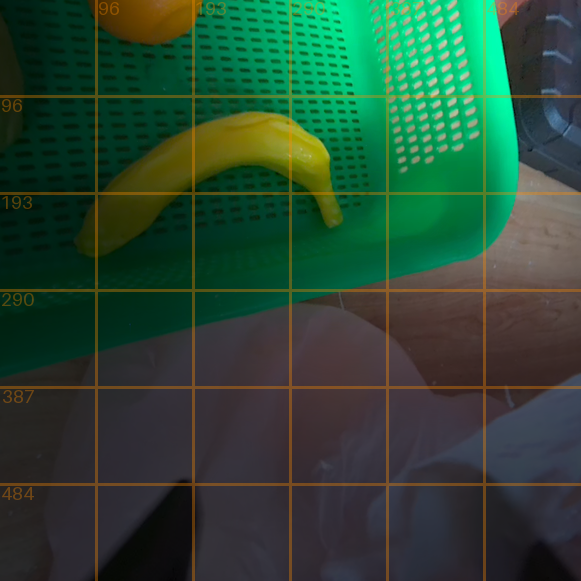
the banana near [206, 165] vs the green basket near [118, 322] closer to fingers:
the green basket
